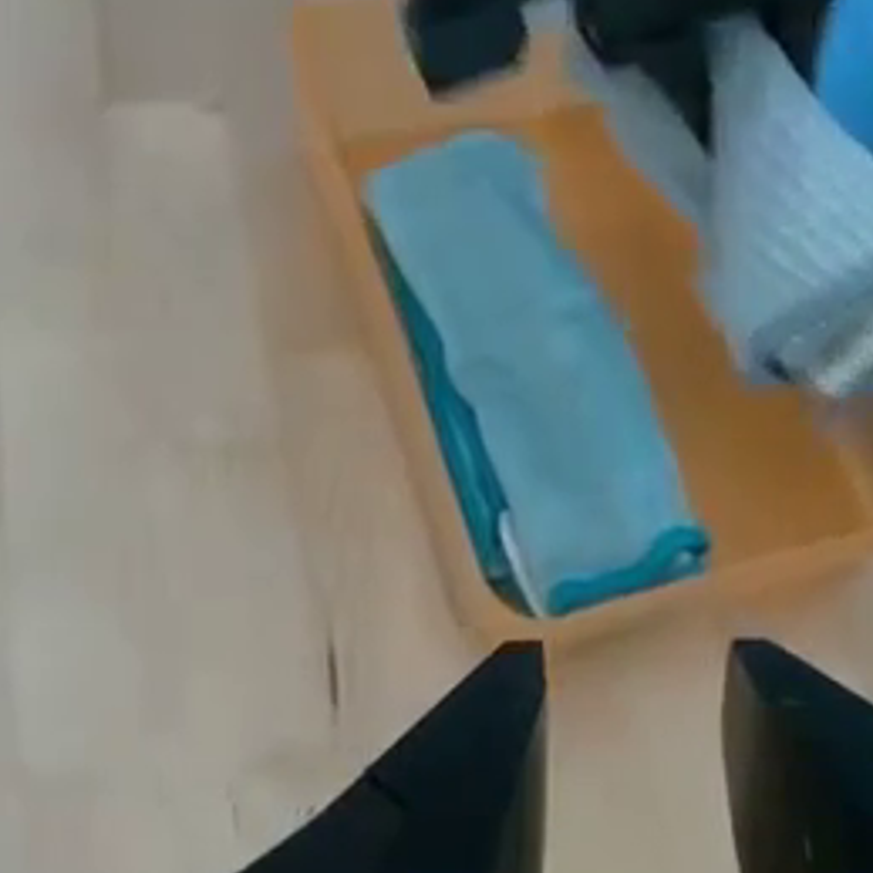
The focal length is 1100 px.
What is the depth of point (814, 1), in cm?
31.5
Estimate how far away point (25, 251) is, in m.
0.42
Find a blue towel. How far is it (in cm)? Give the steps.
Location: (540, 365)
Edges: (465, 400), (624, 334)
Size in pixels = sqrt((624 - 465)^2 + (400 - 334)^2) = 172 px
Real size ≈ 6.3 cm
Distance = focal length * real size / size in pixels = 1100 * 6.3 / 172 = 40.3 cm
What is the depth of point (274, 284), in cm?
43.1
